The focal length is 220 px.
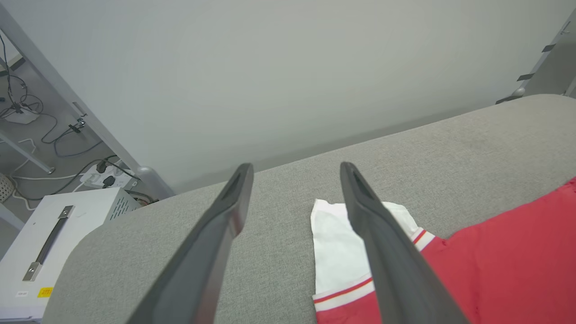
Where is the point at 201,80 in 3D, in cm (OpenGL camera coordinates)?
(-17.2, 14.9, -43.7)

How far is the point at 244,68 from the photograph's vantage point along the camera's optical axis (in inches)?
17.26

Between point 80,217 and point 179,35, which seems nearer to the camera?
point 179,35

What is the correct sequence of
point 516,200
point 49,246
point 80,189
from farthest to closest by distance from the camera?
point 80,189
point 49,246
point 516,200

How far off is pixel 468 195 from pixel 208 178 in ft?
1.974

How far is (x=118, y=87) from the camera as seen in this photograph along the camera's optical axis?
41.1cm

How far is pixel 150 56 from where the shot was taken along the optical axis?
38.6 cm

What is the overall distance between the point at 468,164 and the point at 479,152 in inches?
1.75

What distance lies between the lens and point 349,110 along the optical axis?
0.569 meters

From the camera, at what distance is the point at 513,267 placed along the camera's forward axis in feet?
0.780

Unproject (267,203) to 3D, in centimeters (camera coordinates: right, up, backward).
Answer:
(-3.0, -7.4, -33.5)

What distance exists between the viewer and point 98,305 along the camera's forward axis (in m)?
0.261

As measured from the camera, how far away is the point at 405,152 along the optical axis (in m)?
0.387

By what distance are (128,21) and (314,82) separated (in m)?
0.355

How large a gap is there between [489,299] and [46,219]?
0.969m

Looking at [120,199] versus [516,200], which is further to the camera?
[120,199]

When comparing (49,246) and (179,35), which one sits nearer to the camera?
(179,35)

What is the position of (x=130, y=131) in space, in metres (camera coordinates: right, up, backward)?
(-0.353, 0.053, -0.486)

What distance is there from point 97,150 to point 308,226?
121.4 cm

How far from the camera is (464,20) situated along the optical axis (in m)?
0.460

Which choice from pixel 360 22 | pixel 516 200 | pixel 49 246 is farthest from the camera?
pixel 49 246

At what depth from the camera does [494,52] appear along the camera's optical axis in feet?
1.772

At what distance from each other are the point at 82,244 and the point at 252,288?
30.5cm
